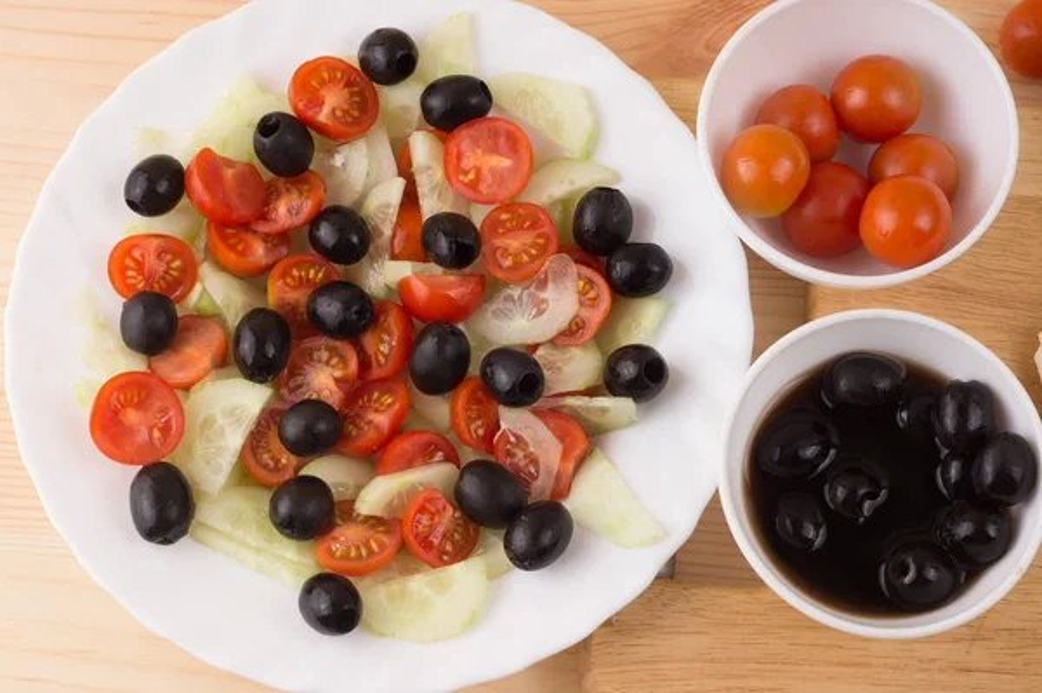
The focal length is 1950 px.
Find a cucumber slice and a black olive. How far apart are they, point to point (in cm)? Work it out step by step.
Cucumber slice: at (428, 603), depth ≈ 61.1 cm
Black olive: at (796, 445), depth ≈ 56.2 cm
Offset in the image plane ≈ 12.0 cm
Depth offset = 61.1 - 56.2 = 4.9 cm
Total distance = √(offset in the image plane² + depth offset²) = √(12.0² + 4.9²) = 13.0 cm
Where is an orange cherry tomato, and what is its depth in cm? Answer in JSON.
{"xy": [827, 211], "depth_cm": 61.8}
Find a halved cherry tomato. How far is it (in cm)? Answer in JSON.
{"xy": [136, 419], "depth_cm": 61.0}
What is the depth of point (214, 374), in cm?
62.7
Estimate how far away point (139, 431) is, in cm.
60.9
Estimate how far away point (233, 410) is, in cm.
61.8
